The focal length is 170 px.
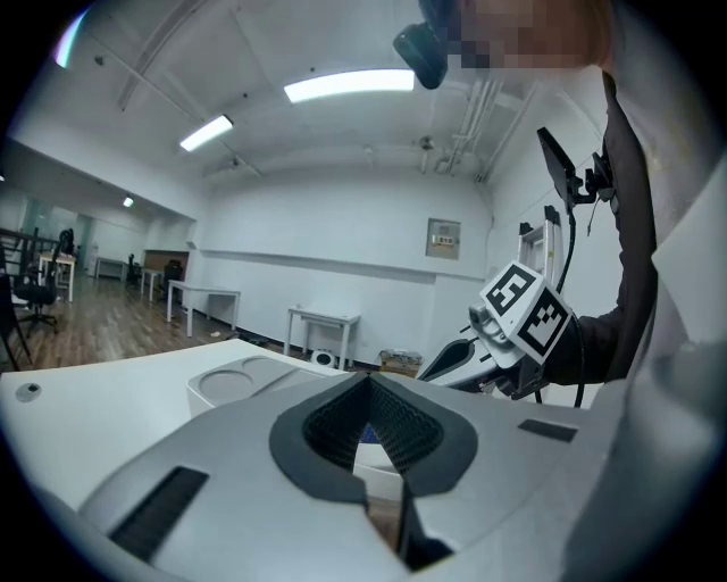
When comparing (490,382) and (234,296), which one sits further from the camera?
(234,296)

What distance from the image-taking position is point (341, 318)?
1790 millimetres

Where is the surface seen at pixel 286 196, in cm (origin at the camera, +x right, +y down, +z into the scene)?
(-132.3, -155.2, 256.2)

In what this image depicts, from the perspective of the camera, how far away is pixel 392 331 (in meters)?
2.263

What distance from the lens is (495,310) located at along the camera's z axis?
0.499ft

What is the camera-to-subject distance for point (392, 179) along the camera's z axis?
231.8 centimetres

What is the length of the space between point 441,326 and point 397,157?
249.0cm

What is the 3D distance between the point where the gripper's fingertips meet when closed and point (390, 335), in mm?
2256

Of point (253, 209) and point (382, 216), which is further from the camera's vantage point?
point (253, 209)

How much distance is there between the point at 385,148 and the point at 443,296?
213.5cm

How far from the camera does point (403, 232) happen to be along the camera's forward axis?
224.6 cm

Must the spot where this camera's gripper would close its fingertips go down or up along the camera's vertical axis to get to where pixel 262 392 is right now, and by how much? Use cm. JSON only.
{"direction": "down", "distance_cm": 11.0}

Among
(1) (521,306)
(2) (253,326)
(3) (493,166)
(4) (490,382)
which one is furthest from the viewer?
(2) (253,326)

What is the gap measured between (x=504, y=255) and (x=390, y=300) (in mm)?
1522

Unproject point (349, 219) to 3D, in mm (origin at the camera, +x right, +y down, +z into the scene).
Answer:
(-230, -977, 2369)

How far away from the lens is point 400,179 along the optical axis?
7.551 feet

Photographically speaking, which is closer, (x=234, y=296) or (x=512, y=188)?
(x=512, y=188)

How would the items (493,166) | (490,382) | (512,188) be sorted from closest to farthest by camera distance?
(490,382)
(512,188)
(493,166)

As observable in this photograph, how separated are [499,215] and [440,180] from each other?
1.001 m

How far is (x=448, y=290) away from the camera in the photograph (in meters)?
2.129

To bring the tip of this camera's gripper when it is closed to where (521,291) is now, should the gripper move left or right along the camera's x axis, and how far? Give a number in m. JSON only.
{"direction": "right", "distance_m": 0.138}

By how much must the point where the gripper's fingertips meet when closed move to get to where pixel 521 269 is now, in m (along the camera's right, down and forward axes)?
(0.153, -0.072, 0.031)

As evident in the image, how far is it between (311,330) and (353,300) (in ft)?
2.480

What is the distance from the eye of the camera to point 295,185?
2.549 meters

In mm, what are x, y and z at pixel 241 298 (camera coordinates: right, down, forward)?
(-2193, 185, 2668)

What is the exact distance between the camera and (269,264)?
8.572 feet

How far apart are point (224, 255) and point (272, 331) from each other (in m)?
1.860
